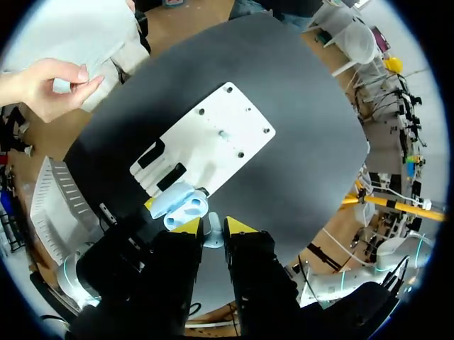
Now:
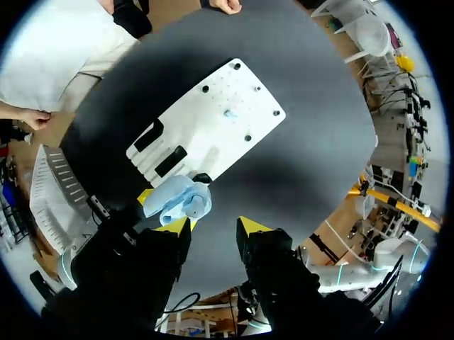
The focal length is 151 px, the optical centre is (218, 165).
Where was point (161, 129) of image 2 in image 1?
[162, 148]
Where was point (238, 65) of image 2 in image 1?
[230, 88]
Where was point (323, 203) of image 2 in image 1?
[317, 211]
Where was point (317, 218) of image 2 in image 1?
[313, 226]
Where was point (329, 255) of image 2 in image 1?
[332, 265]
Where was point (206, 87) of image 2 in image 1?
[202, 110]
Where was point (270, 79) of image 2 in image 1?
[260, 99]
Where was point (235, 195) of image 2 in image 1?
[231, 208]
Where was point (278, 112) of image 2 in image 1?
[268, 129]
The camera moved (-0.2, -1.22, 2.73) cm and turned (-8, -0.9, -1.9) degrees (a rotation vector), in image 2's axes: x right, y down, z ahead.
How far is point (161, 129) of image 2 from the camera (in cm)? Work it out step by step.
Match in image 1: (162, 148)
Lens distortion: too large to triangulate
Estimated depth ~ 23.7 cm
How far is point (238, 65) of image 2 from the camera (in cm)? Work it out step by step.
Match in image 1: (230, 88)
Lens distortion: too large to triangulate
Estimated depth ~ 24.4 cm
